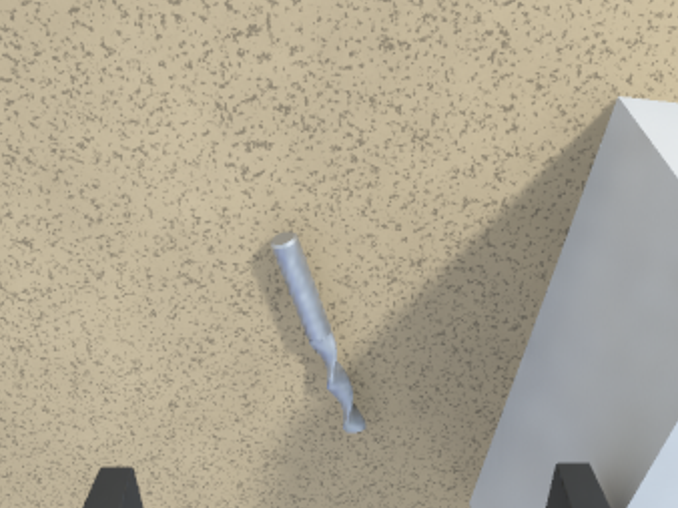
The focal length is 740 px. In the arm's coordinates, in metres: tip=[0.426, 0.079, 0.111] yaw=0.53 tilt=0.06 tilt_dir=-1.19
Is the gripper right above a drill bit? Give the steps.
Drill bit: at (315, 324)
Going straight down, the gripper lands at: (344, 301)
Gap right in the image ≈ -0.007 m
Gap up in the image ≈ -0.002 m
Image right, in the arm's axes = (cos(yaw), sin(yaw)) = (cos(0.53), sin(0.53)) = (0.863, 0.506)
Image up, in the arm's axes = (-sin(yaw), cos(yaw)) = (-0.506, 0.863)
Move = gap right × image right + gap up × image up = -0.007 × (0.863, 0.506) + (-0.002) × (-0.506, 0.863) = (-0.005, -0.005) m
Target = tip + move = (0.426, 0.079) + (-0.005, -0.005) = (0.421, 0.074) m
Distance to move = √((-0.005)² + (-0.005)²) = 0.007 m
Lined up (within 0.02 m)? 0.007 < 0.02, so yes
